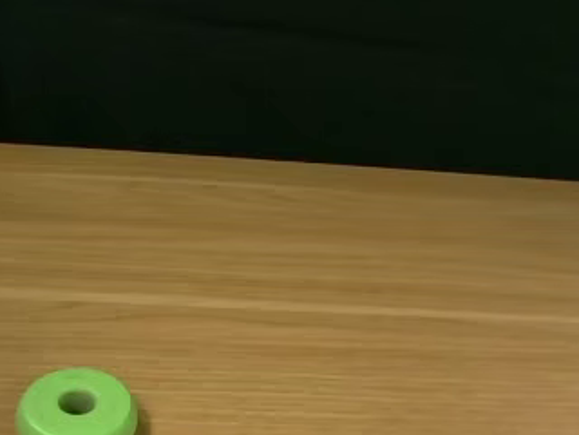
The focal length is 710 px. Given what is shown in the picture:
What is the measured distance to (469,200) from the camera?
61.3 cm

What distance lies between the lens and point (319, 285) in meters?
0.455

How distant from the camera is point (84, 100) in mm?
680

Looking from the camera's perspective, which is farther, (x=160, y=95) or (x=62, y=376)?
(x=160, y=95)

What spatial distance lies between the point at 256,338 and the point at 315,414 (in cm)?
6.5

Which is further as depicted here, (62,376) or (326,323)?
(326,323)

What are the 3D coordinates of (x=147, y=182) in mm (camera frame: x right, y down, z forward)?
(-114, -28, 558)

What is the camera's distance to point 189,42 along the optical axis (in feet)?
2.193

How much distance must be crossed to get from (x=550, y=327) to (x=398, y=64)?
0.325 metres

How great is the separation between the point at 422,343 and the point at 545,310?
0.102 metres

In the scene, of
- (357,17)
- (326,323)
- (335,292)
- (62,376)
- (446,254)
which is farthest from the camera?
(357,17)

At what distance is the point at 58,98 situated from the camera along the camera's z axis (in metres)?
0.676

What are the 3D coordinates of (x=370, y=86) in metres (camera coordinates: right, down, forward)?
(0.073, -0.123, 0.702)

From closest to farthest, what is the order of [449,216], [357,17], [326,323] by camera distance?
1. [326,323]
2. [449,216]
3. [357,17]

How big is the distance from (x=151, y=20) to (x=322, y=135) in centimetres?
19.9

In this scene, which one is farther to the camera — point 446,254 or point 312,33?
point 312,33

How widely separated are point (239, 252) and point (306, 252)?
48 mm

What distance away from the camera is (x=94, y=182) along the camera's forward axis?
1.783ft

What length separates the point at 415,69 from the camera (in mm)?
700

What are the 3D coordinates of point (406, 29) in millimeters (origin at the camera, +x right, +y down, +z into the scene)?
(103, -170, 683)

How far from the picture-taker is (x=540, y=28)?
27.36 inches

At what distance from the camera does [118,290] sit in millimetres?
414

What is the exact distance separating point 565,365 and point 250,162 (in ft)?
1.009
